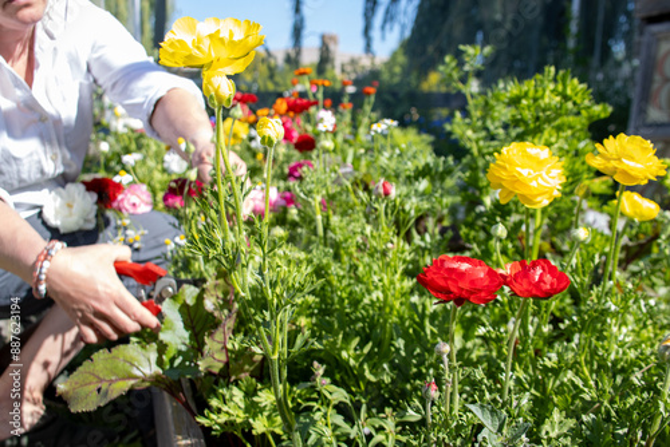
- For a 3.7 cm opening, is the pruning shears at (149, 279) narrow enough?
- no
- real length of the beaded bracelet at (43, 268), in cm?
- around 8.0 cm
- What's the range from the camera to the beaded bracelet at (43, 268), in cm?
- around 90.9 cm
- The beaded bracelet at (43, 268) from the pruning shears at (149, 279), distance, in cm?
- around 13.9 cm
